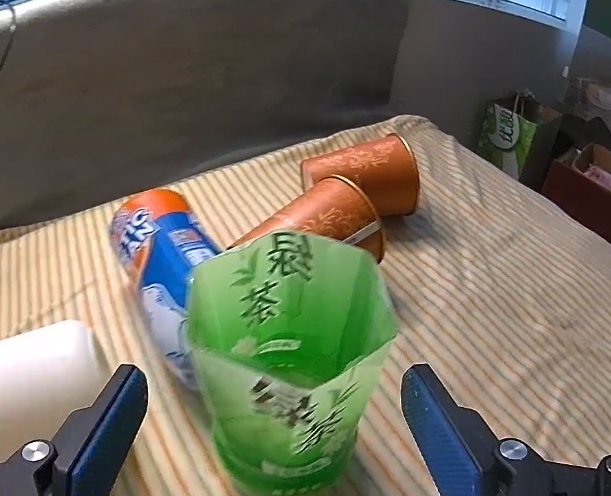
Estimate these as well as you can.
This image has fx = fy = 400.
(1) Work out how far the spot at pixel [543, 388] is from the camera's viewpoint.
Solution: approx. 21.7 centimetres
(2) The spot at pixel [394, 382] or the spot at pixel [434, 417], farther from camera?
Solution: the spot at pixel [394, 382]
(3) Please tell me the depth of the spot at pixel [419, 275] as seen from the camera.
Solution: approx. 29.4 centimetres
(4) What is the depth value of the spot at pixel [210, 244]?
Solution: approx. 22.3 centimetres
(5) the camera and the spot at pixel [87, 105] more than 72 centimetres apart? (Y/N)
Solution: N
